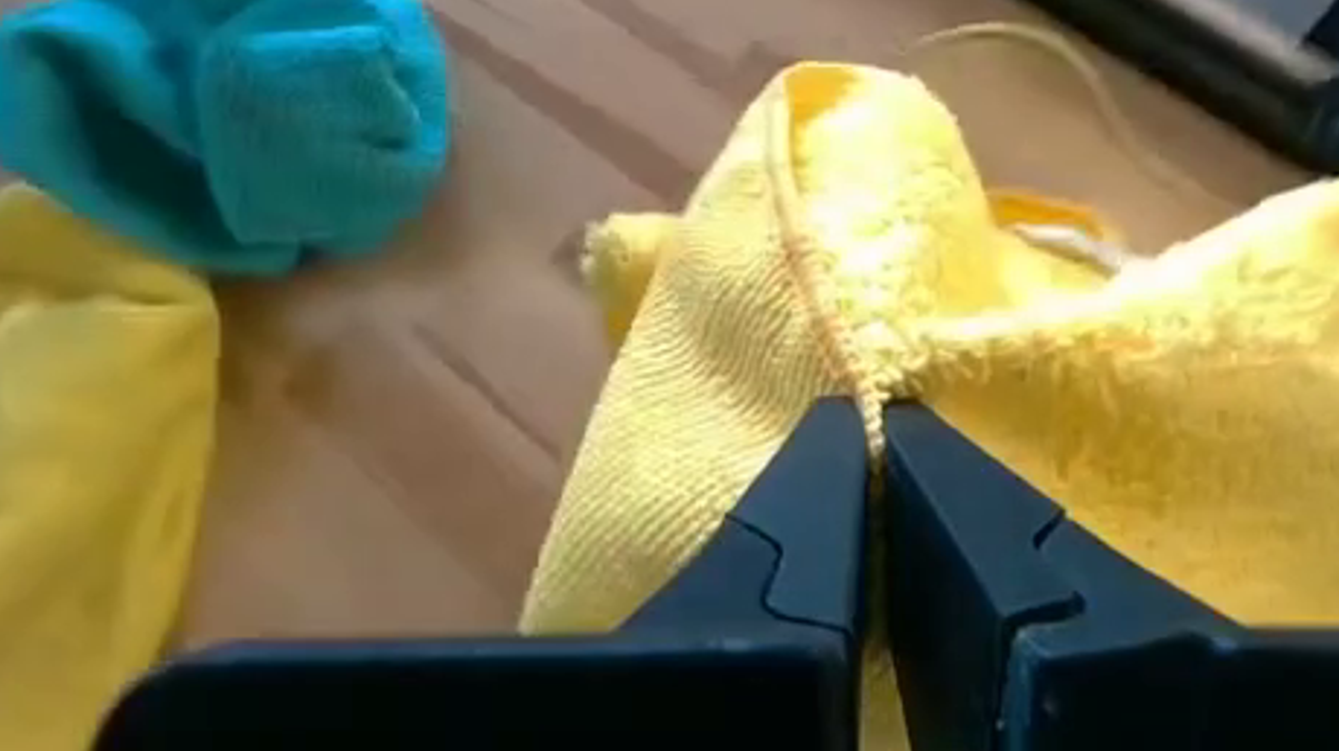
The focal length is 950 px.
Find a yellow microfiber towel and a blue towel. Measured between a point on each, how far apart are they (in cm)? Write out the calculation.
Yellow microfiber towel: pixel (24, 353), depth ≈ 28.0 cm
Blue towel: pixel (211, 97), depth ≈ 28.4 cm
Gap across the image ≈ 9.4 cm
Depth gap = 28.4 − 28.0 = 0.4 cm
Distance = √(gap across the image² + depth gap²) = √(9.4² + 0.4²) = 9.4 cm
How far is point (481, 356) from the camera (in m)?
0.326
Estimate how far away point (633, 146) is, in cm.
34.6
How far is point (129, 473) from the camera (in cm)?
28.6
